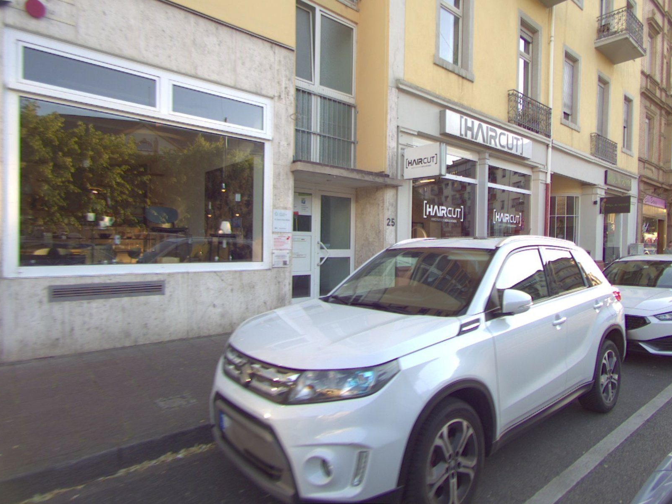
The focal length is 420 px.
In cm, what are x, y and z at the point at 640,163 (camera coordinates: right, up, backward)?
(1349, 379, -1809)

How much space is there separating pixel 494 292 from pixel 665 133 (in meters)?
23.0

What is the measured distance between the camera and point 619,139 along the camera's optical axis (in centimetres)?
1607

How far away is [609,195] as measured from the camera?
1534cm

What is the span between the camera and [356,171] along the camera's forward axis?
7.40 m

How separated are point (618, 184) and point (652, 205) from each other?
4356mm

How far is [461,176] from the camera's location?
10072mm

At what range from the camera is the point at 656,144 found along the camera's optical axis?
1961 centimetres

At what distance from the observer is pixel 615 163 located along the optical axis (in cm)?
1585

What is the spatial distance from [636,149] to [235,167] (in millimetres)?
18083

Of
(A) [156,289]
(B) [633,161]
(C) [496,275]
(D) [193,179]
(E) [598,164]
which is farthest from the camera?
(B) [633,161]

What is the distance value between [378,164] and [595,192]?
37.5ft

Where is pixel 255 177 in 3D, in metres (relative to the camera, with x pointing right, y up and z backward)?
(-1.32, 1.18, -6.92)

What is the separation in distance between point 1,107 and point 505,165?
1074 centimetres

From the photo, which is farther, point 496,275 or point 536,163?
point 536,163

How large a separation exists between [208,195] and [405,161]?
413cm

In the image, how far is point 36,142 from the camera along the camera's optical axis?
11.7 m

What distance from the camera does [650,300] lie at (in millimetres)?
5463

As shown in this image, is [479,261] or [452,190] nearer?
[479,261]

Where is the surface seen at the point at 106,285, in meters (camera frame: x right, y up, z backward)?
(-2.80, -0.39, -5.17)

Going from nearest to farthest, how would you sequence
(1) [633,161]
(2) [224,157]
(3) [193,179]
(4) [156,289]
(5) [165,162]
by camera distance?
(4) [156,289]
(2) [224,157]
(3) [193,179]
(5) [165,162]
(1) [633,161]

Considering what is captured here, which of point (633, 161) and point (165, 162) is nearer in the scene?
point (165, 162)

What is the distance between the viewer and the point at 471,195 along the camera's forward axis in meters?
10.7
